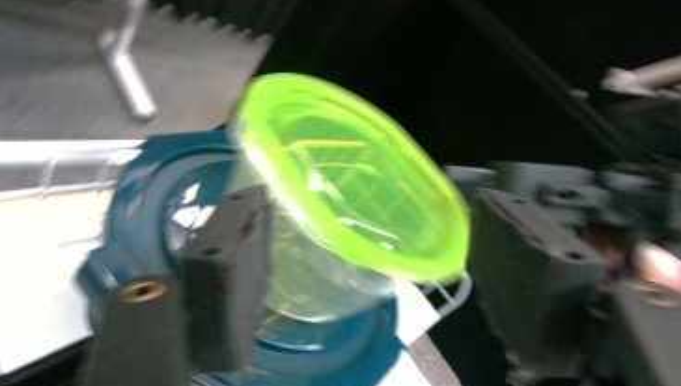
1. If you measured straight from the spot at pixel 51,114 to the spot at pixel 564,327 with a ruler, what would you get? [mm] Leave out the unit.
1520
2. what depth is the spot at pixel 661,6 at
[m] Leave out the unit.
0.92
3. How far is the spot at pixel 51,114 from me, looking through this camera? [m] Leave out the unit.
1.24
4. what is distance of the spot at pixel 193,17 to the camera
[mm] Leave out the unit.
2157
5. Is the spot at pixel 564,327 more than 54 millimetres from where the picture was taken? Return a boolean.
True
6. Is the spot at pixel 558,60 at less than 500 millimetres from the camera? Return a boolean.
False
